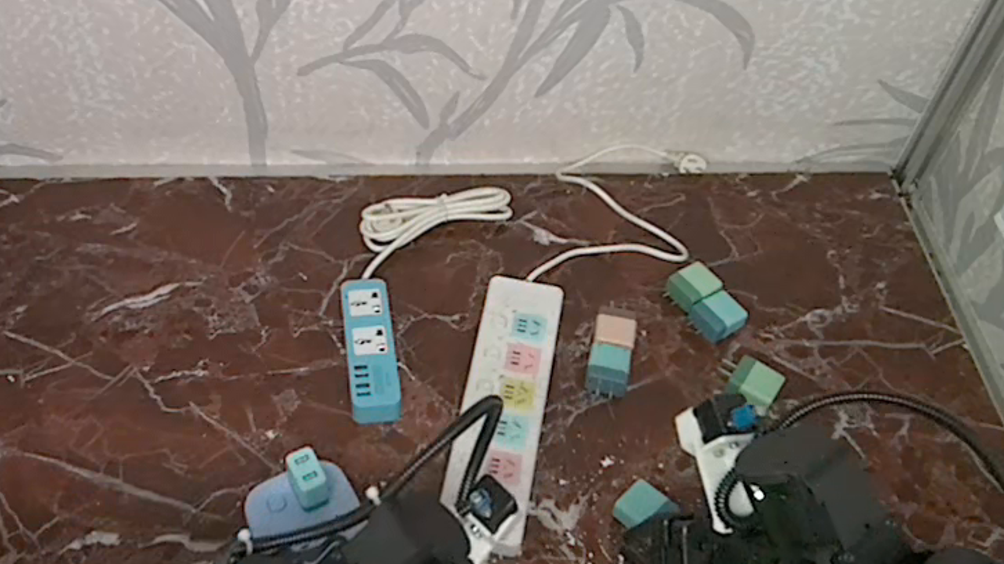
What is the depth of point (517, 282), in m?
1.114
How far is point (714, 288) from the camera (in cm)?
111.4
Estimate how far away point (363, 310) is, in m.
1.090
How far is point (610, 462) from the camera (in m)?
1.002
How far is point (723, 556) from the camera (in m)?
0.694
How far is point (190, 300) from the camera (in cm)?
113.4
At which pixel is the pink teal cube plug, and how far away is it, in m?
(609, 368), 1.046 m
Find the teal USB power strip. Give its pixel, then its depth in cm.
(367, 306), 108.9 cm
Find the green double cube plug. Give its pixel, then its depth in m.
(715, 315), 1.082 m
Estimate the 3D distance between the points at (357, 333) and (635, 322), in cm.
29.7
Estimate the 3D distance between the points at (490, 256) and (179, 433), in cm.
40.3
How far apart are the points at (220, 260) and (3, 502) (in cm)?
34.9
